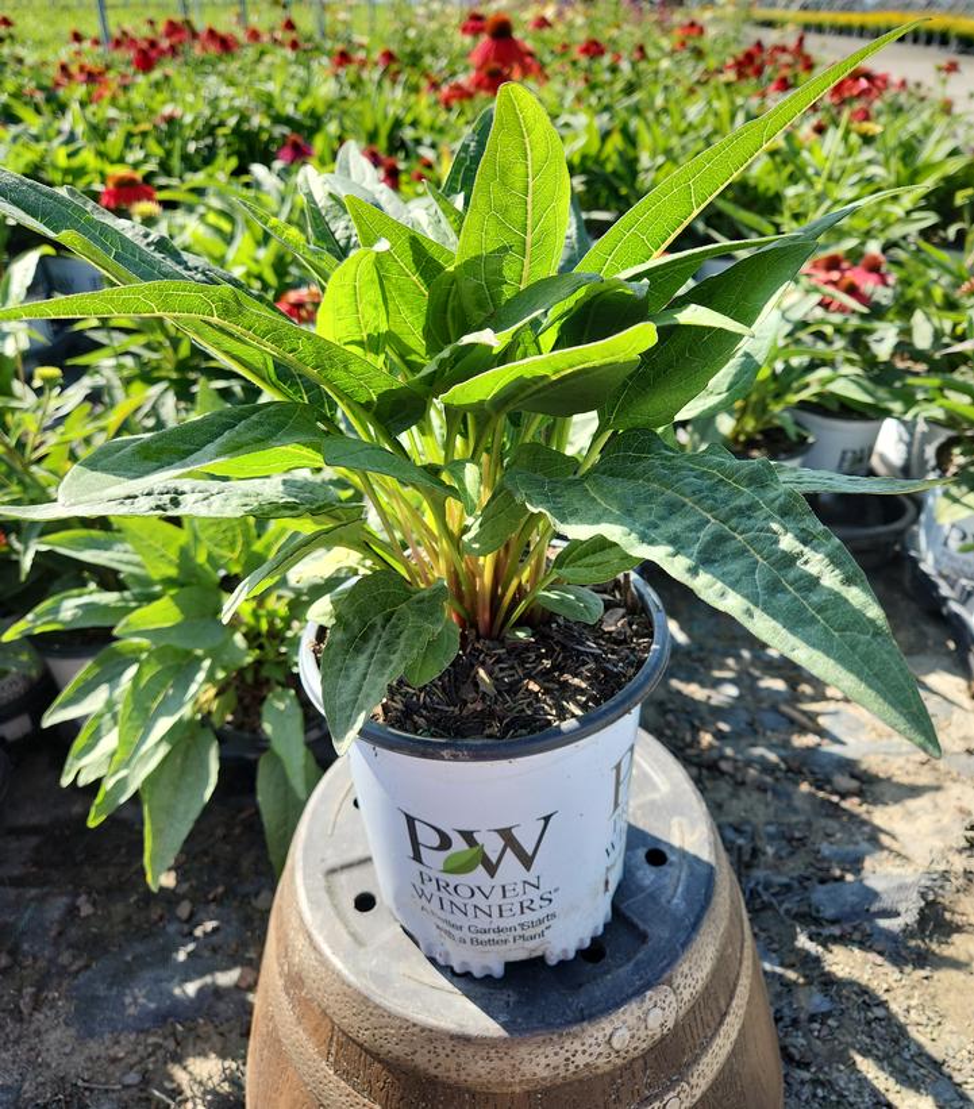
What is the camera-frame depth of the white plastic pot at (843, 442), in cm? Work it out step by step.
Edges: (792, 418), (880, 429)
Actual span across the view: about 24.1 cm
Span in the image = sqrt((880 - 792)^2 + (429 - 418)^2) = 89 px
Focal length: about 890 px
Depth = focal length * actual span / span in the image = 890 * 24.1 / 89 = 241.0 cm
